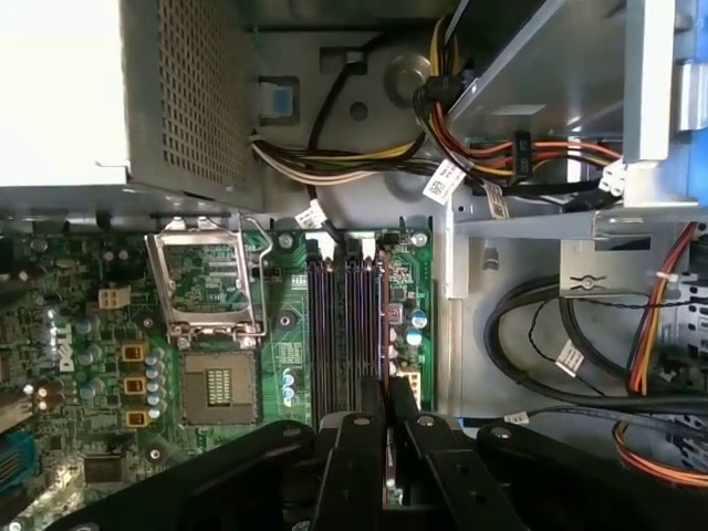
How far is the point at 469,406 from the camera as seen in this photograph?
26.1cm

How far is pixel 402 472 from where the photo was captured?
118 millimetres

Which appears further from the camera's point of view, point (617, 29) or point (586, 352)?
point (586, 352)

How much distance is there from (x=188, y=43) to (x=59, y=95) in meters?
0.05

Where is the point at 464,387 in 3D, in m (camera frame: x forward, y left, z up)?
(0.260, -0.065, -0.070)

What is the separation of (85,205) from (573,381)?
0.26 metres

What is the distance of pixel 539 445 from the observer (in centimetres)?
10.3

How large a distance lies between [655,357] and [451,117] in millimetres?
187

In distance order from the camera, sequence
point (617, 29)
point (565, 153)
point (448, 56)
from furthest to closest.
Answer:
point (565, 153) > point (448, 56) > point (617, 29)

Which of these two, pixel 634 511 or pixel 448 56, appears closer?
pixel 634 511

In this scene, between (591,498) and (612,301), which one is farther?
(612,301)

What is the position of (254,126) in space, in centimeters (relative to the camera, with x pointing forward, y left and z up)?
(22.4, 5.1, 7.4)

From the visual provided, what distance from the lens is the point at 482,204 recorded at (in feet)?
0.79

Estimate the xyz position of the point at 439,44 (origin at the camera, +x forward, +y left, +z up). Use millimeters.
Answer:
(196, -38, 102)

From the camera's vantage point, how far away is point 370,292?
0.23m

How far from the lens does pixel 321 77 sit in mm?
237

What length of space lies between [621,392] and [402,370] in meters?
0.13

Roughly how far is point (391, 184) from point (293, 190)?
54 millimetres

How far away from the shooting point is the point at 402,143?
24.0cm

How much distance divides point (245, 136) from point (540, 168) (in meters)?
0.16

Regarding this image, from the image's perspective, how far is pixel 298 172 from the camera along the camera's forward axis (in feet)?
0.73

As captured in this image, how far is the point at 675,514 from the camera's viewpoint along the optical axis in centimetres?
7.4

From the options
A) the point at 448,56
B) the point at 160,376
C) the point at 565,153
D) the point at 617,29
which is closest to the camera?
the point at 617,29
